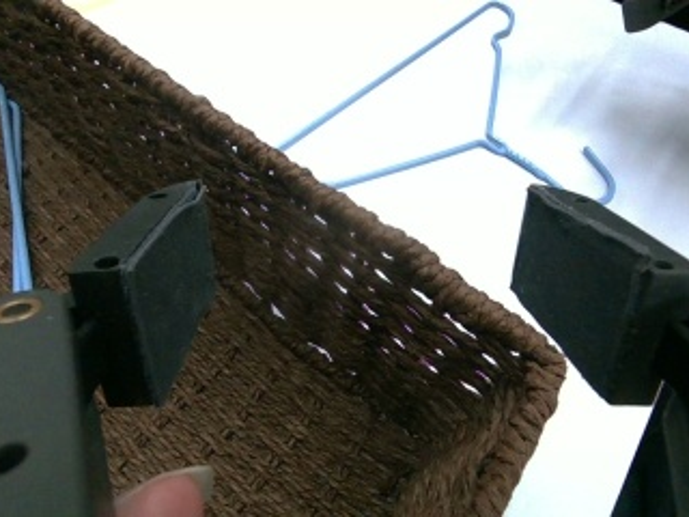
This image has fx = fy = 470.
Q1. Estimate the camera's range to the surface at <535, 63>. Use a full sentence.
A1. From where the picture was taken, the surface at <535, 63> is about 431 millimeters away.

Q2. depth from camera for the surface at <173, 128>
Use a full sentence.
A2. The camera's distance to the surface at <173, 128> comes out to 186 millimeters.

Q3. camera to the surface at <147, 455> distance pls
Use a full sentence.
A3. In this image, the depth of the surface at <147, 455> is roughly 205 millimeters.

